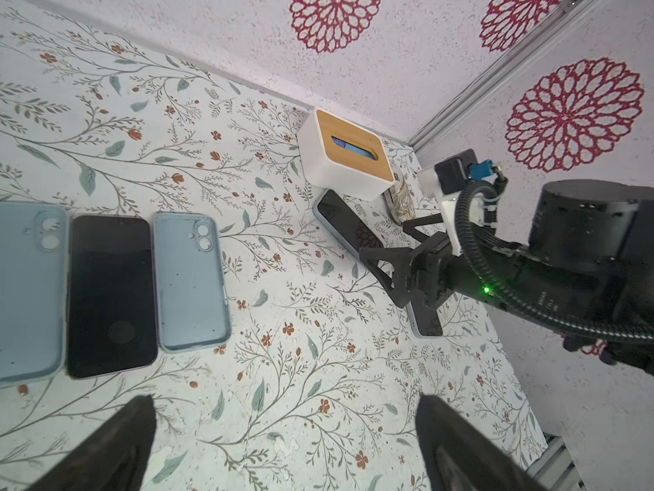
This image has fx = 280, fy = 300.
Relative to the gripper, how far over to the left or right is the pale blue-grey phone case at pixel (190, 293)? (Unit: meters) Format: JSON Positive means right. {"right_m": -0.111}
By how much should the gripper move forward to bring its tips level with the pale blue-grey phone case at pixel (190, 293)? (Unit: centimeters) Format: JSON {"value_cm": 19.8}
